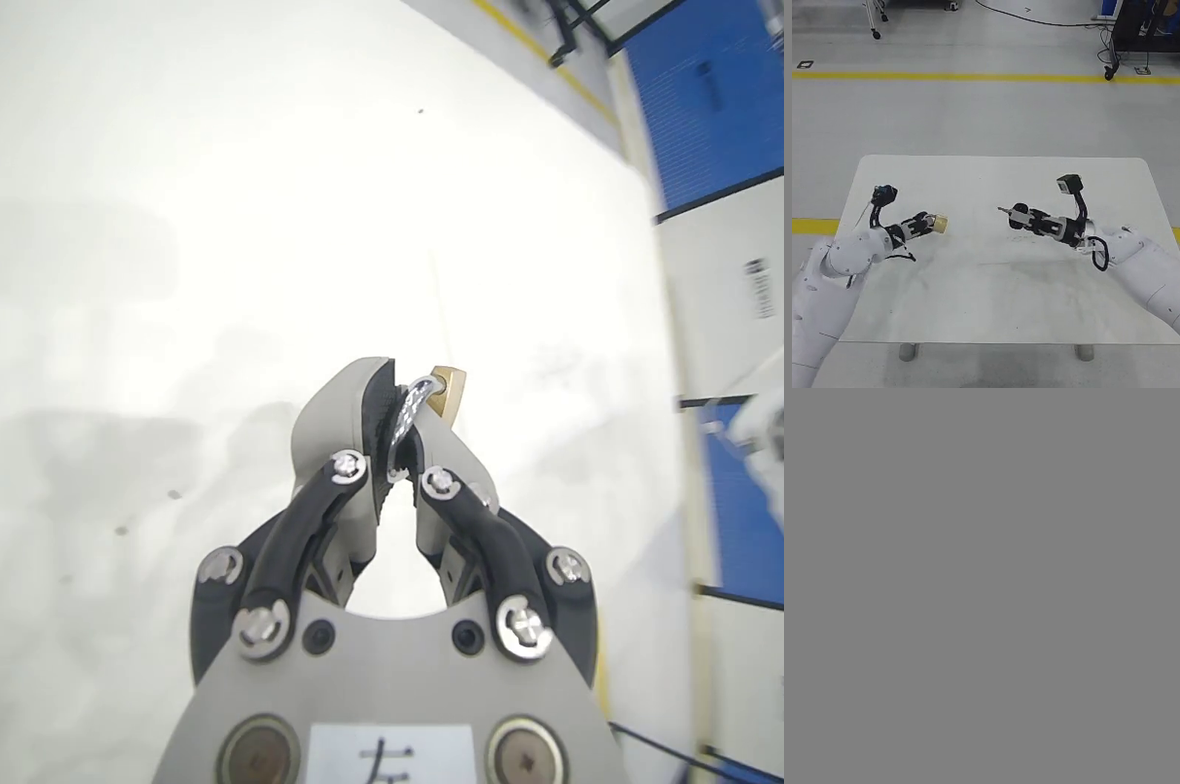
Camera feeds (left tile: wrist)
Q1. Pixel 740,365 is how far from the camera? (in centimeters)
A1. ~223.7 cm

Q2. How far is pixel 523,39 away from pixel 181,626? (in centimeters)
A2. ~263.8 cm

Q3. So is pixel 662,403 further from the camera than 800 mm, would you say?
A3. no

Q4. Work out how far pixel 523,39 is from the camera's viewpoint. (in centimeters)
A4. ~173.0 cm

